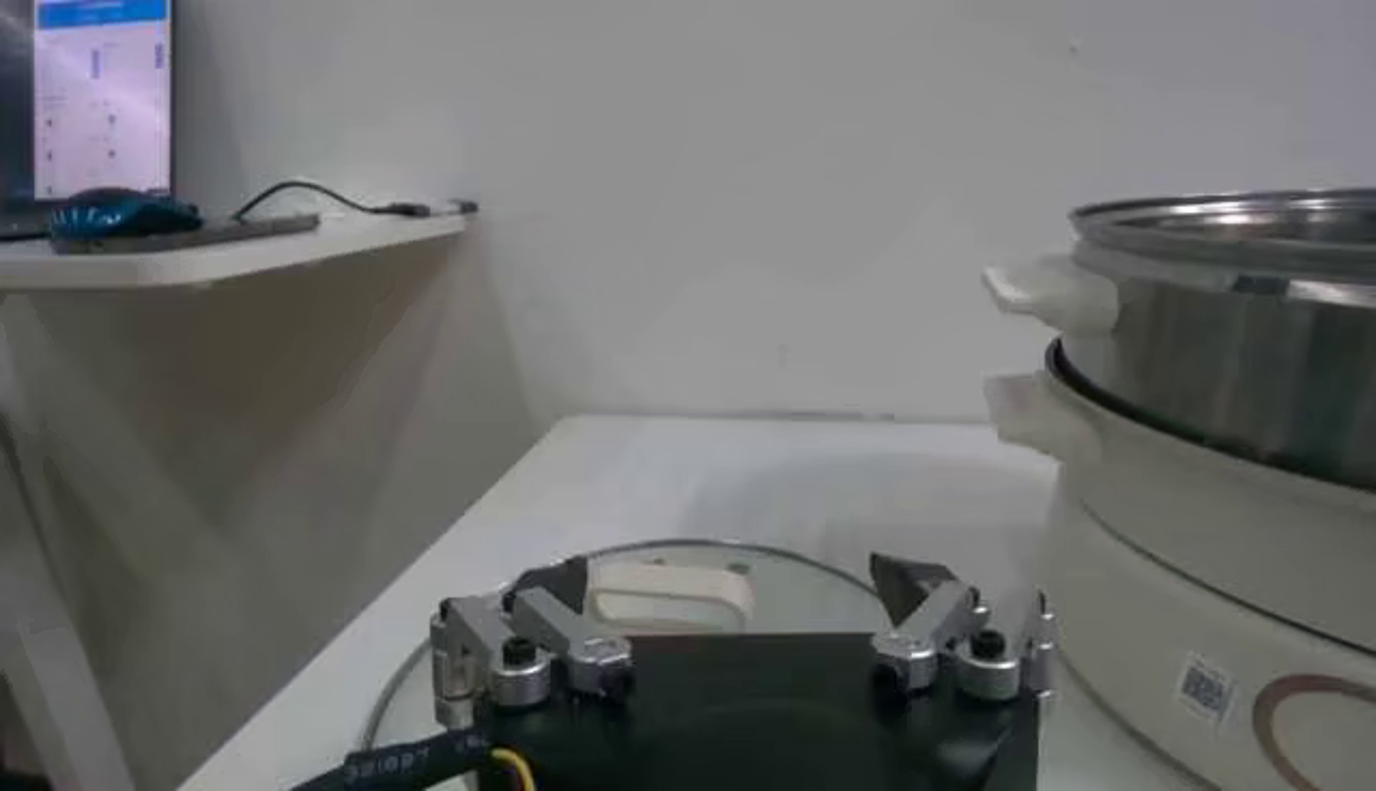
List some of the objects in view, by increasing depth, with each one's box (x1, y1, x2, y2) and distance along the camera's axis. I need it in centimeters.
- white electric steamer pot: [985, 191, 1376, 791], 24.8 cm
- glass pot lid: [363, 540, 890, 746], 31.8 cm
- blue computer mouse: [49, 187, 204, 241], 47.9 cm
- computer monitor: [0, 0, 172, 211], 71.5 cm

